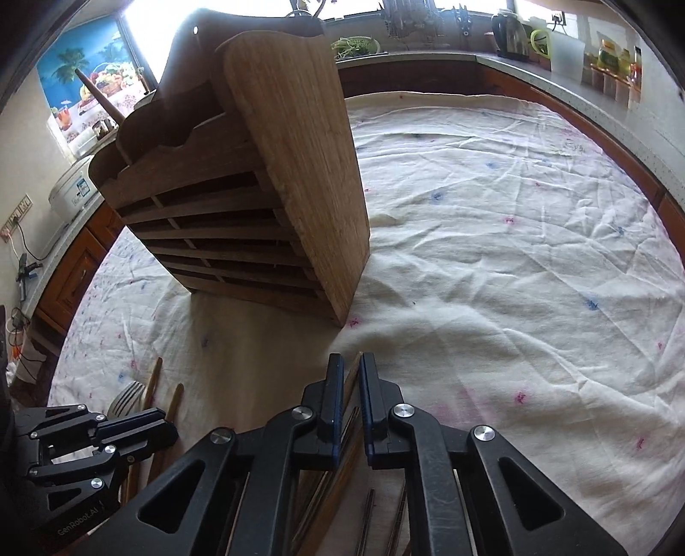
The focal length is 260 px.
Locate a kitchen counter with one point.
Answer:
[534, 64]

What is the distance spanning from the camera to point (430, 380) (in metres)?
0.12

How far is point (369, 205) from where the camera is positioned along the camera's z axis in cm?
19.7

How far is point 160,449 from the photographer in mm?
110

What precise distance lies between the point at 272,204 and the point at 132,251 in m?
0.34

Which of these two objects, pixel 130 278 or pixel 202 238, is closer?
pixel 202 238

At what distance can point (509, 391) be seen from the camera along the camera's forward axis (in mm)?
101

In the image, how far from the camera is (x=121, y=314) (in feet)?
0.66

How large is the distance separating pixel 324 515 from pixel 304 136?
0.15m

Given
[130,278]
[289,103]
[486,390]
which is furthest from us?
[130,278]

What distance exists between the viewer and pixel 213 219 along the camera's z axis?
0.333 feet

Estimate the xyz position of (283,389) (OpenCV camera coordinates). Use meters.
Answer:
(-0.034, 0.050, 0.129)

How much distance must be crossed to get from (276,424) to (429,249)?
0.438 ft

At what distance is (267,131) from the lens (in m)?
0.06

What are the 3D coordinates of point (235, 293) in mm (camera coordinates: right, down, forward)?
(-72, 0, 158)

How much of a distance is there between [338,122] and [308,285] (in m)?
0.07

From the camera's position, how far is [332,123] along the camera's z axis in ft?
0.30

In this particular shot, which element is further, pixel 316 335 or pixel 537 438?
pixel 316 335

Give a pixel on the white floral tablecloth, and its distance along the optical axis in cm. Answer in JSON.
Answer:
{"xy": [513, 256], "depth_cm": 14.2}
